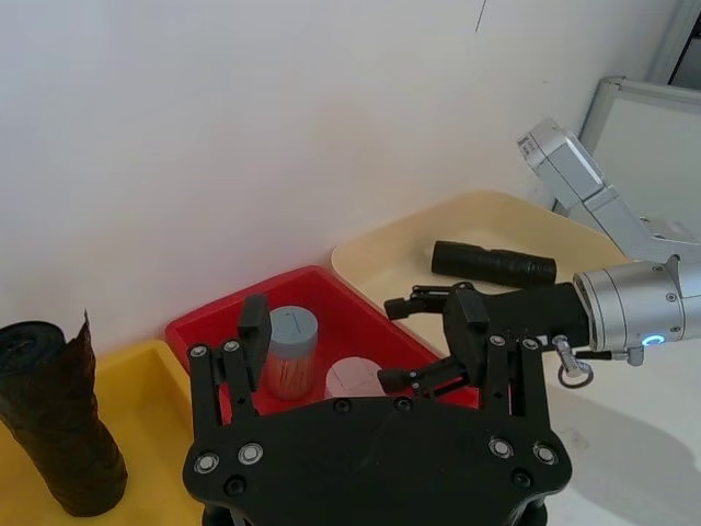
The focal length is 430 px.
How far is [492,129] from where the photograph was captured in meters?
0.663

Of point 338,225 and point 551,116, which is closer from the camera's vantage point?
point 338,225

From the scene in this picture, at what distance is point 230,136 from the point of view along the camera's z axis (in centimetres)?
37.1

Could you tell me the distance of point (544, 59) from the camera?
66.2 centimetres

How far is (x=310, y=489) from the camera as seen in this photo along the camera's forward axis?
100 millimetres

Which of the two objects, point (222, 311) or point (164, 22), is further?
point (222, 311)

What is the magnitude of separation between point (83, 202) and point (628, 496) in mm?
523

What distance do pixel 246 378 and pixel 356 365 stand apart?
23.4 cm

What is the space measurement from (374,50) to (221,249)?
251mm

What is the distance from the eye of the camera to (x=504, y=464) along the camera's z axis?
10.4 cm

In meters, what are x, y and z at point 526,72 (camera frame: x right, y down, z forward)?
(0.267, -0.289, 0.646)

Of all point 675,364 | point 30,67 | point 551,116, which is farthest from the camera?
point 551,116

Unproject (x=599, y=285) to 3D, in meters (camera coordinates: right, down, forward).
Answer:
(0.171, 0.014, 0.293)

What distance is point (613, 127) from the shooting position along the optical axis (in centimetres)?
85.6

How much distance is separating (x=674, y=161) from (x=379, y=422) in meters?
0.955

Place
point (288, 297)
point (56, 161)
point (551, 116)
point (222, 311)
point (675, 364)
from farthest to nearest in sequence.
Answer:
point (551, 116), point (675, 364), point (288, 297), point (222, 311), point (56, 161)

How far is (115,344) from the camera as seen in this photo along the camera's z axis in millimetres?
377

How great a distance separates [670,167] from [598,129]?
0.150 m

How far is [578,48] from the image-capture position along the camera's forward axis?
71.9 cm

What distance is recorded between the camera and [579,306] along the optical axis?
0.976 ft

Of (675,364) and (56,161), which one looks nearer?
(56,161)

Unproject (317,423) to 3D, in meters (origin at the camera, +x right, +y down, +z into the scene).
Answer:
(-0.009, 0.043, 0.115)

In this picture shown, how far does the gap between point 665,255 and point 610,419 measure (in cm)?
26.9
